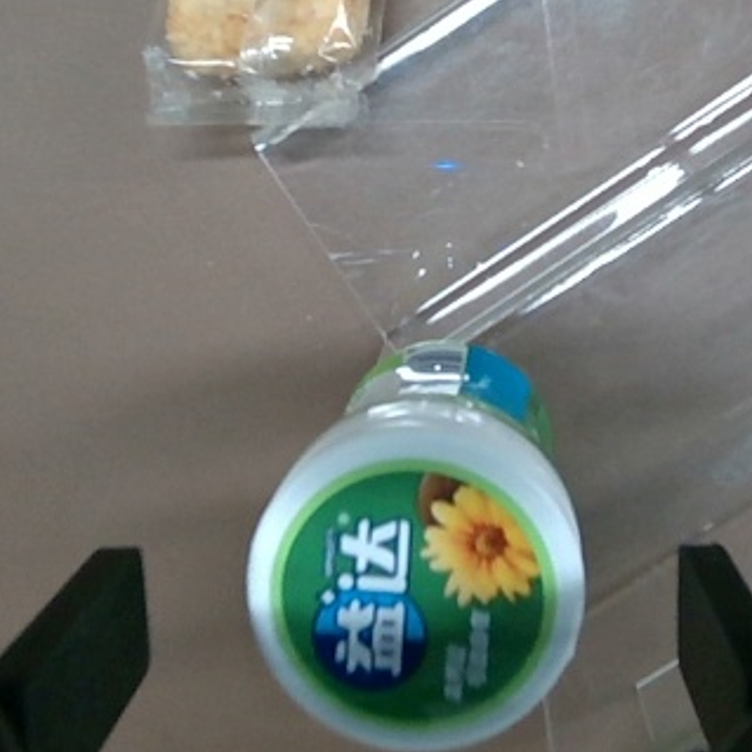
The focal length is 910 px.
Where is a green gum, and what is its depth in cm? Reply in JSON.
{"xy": [413, 576], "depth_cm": 14.4}
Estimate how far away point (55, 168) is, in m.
0.313
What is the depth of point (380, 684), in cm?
14.5
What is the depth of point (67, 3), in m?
0.309
